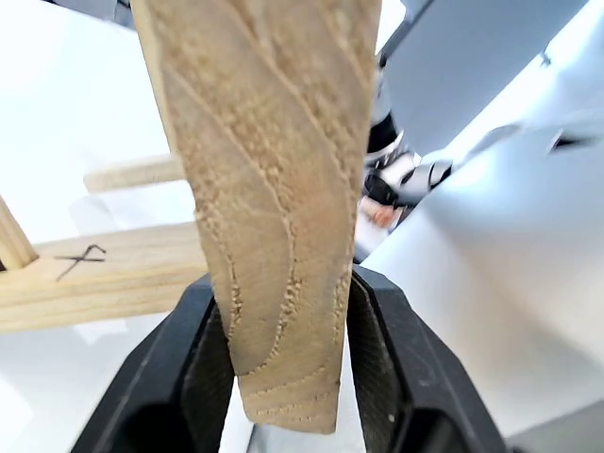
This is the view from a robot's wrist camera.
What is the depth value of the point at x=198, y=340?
0.060 m
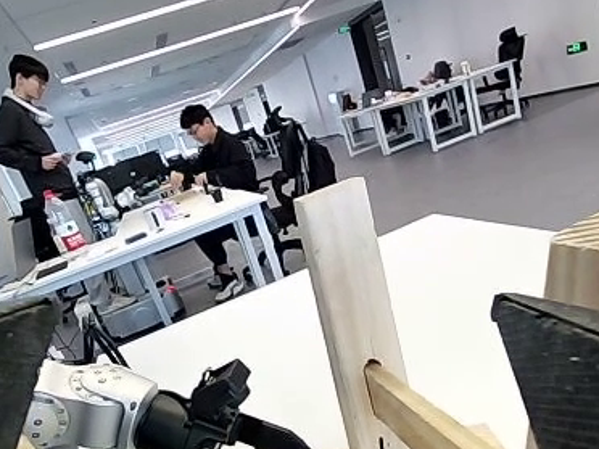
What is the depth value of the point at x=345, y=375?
0.238 m
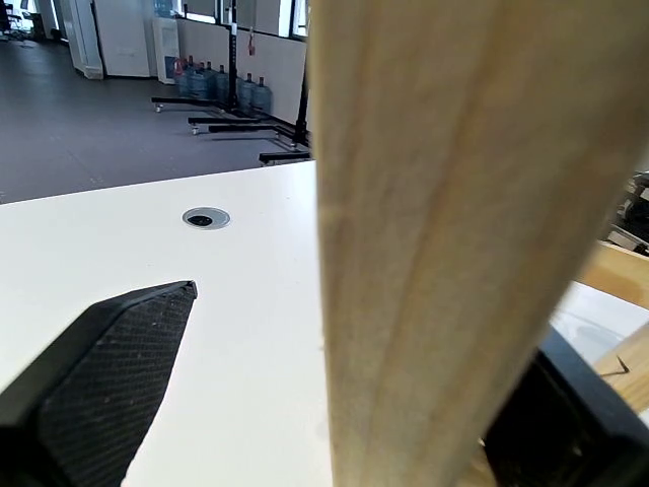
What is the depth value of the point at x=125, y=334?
0.065 m
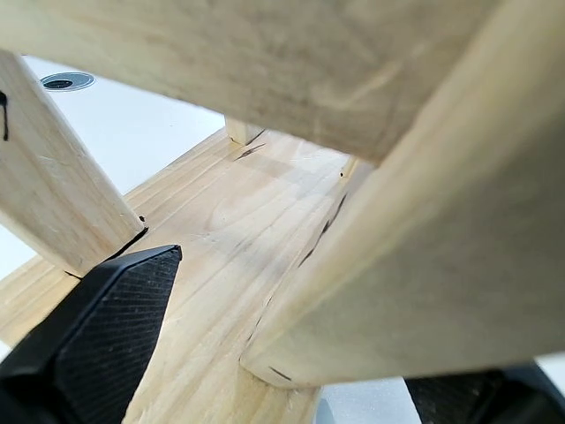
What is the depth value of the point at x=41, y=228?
0.117 m
